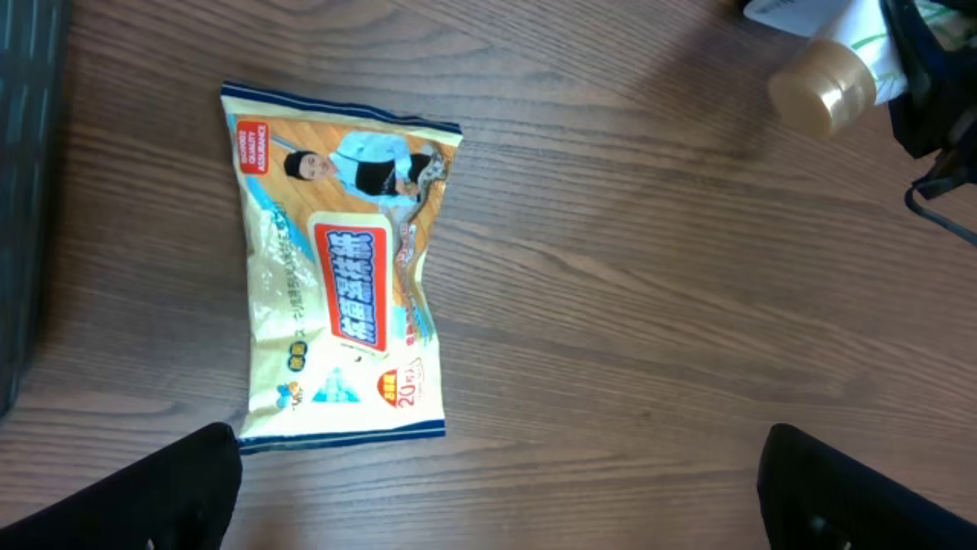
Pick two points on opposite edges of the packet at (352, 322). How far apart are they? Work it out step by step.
True span ~ 21.8 cm
Endpoints: (341, 104), (359, 441)
Span in pixels = sqrt((359 - 341)**2 + (441 - 104)**2) = 337 px
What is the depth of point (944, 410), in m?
0.575
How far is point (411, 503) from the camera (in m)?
0.396
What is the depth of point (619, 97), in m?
0.366
